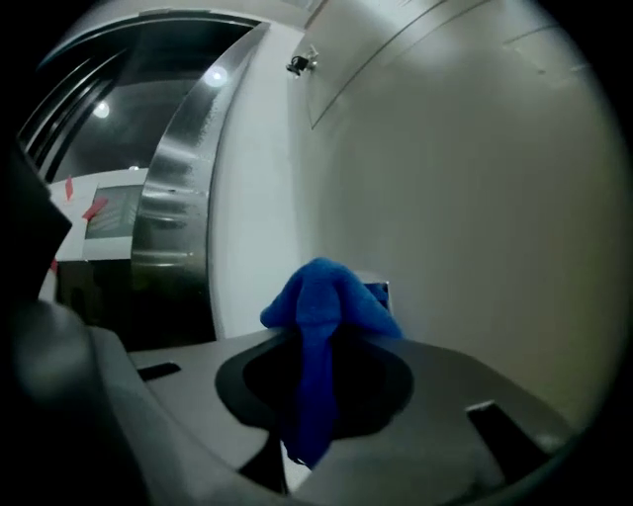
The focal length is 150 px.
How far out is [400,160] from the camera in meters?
0.069

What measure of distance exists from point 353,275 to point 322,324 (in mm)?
36

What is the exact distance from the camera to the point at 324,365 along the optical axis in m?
0.087

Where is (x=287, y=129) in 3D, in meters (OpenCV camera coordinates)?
(-0.049, -0.198, 0.202)

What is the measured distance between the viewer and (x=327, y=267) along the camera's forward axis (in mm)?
90

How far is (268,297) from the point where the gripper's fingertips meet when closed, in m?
0.077

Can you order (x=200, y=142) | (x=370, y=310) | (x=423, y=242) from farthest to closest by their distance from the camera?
(x=200, y=142) → (x=370, y=310) → (x=423, y=242)

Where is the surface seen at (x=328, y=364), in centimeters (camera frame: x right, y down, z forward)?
(0.8, 7.7, 8.8)

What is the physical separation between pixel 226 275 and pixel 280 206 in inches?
4.18

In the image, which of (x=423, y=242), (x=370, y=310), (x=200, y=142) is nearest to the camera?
(x=423, y=242)

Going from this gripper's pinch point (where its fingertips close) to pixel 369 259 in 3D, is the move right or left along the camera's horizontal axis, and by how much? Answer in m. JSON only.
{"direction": "right", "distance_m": 0.041}

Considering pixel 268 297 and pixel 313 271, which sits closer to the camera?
pixel 313 271

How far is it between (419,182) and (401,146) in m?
0.025

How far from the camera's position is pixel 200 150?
0.129 m

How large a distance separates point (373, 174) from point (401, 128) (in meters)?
0.032

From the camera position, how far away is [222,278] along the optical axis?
0.140m

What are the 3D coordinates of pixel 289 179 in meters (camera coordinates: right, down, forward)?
(-0.039, -0.101, 0.195)

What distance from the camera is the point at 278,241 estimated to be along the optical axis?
18.1 centimetres

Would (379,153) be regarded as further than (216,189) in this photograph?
No

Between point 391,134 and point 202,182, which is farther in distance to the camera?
point 202,182

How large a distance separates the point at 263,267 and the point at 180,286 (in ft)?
0.294

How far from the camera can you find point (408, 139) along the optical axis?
6.2cm

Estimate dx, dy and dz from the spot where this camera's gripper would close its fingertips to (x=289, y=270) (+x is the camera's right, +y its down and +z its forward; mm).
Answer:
(-28, -29, 76)

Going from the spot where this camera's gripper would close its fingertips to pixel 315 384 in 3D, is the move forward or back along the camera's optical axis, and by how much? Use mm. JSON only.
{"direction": "back", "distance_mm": 23}

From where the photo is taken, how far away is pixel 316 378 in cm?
8.5

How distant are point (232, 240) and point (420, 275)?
170 millimetres

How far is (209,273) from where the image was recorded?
131 millimetres
